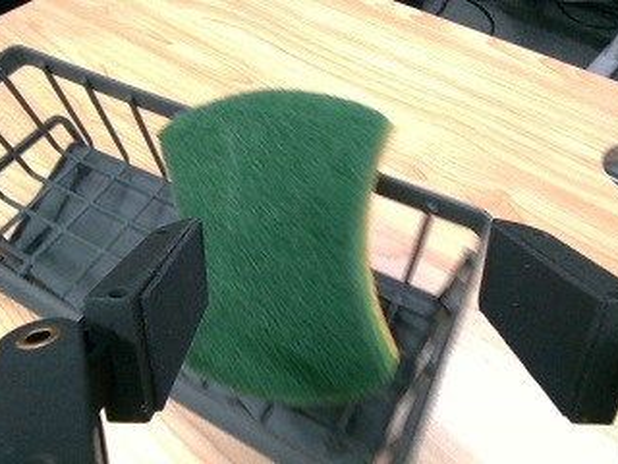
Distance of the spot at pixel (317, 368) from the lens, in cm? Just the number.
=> 13.0
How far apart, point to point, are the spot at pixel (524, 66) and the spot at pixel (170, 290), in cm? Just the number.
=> 36.2
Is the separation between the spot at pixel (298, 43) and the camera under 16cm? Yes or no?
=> No
